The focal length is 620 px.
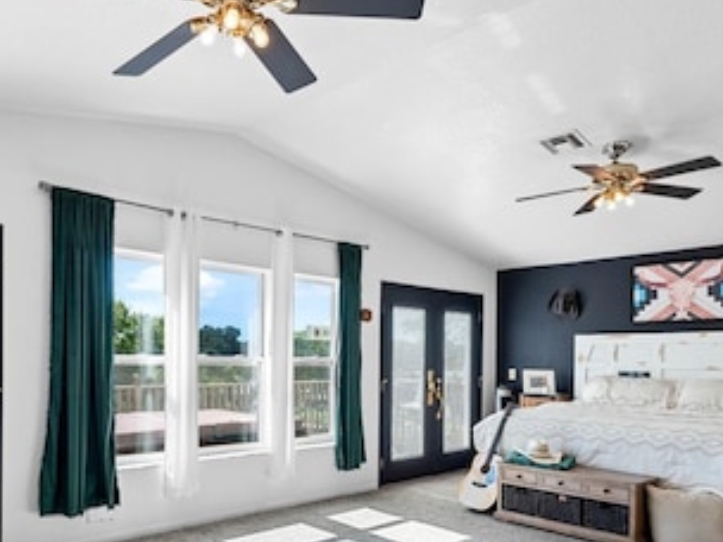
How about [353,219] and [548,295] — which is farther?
[548,295]

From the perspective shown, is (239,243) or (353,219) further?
(353,219)

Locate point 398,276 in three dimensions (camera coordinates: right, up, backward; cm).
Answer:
(32, -11, -635)

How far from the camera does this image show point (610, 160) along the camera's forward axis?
4801mm

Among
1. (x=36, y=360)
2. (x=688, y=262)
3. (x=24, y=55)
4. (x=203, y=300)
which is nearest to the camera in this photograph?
(x=24, y=55)

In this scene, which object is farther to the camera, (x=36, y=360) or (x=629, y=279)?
(x=629, y=279)

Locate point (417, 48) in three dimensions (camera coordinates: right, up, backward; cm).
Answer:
(26, 115, -361)

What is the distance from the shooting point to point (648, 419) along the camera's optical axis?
5038mm

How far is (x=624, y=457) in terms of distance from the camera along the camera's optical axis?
4547 millimetres

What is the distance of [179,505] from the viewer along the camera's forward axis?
422 cm

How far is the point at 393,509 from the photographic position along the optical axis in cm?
499

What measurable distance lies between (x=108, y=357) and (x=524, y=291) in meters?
5.19

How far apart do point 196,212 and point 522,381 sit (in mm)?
4564

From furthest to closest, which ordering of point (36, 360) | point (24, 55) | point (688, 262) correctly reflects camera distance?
point (688, 262) → point (36, 360) → point (24, 55)

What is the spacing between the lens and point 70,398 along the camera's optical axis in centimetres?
361

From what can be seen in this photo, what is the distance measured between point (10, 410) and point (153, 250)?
1.46 metres

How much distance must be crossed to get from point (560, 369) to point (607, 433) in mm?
2598

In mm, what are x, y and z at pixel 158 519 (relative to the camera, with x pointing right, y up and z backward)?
(-1450, -1774, -4080)

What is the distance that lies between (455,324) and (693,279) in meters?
2.26

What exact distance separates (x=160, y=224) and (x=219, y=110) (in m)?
0.88

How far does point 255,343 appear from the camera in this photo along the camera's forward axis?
16.5 ft

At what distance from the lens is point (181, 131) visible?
456 cm

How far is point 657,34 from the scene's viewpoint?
11.5ft
